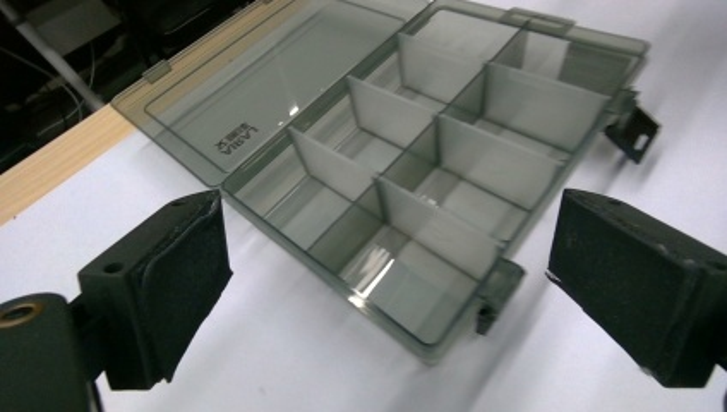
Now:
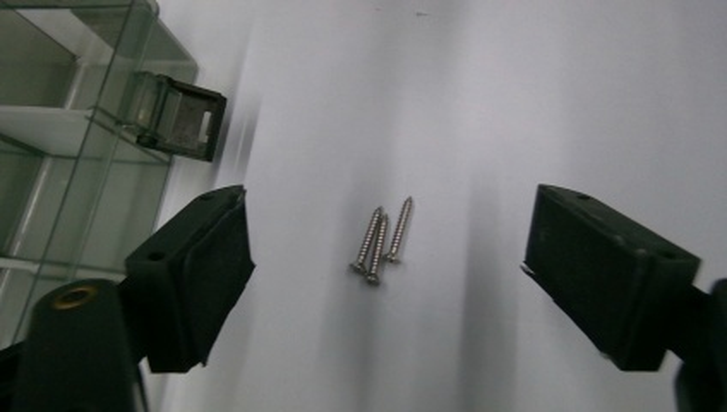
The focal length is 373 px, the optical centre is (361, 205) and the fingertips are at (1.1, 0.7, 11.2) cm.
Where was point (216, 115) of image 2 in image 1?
[649, 137]
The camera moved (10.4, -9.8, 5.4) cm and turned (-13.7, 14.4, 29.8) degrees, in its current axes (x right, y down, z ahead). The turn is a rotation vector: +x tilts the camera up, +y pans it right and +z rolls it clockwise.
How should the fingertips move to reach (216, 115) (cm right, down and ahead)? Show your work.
Same point in image 1: (649, 137)
Lens distortion: small
Without the rotation = (649, 137) rotated by (13.7, -14.4, -29.8) degrees = (459, -54)
Parallax in x = 459 − 216 = 243 px
Pixels from centre = 459 − 361 = 98 px
Depth = (focal length × move right − pixels from centre × move ahead) ÷ parallax = (373 × 10.4 − 98 × 5.4) ÷ 243 = (3879.2 − 529.2) ÷ 243 = 3350 ÷ 243 = 13.8 cm
Right of the camera = (x − centre x) × depth ÷ focal length = (216 − 361) × 13.8 ÷ 373 = -5.4 cm
Down from the camera = (y − centre y) × depth ÷ focal length = (115 − 205) × 13.8 ÷ 373 = -3.3 cm
From the fingertips = (right, down, depth) − fingertips = (-5.4, -3.3, 13.8) − (1.1, 0.7, 11.2) = (-6.5, -4.0, 2.6) cm
If I closed now, would that point be between the fingertips? no
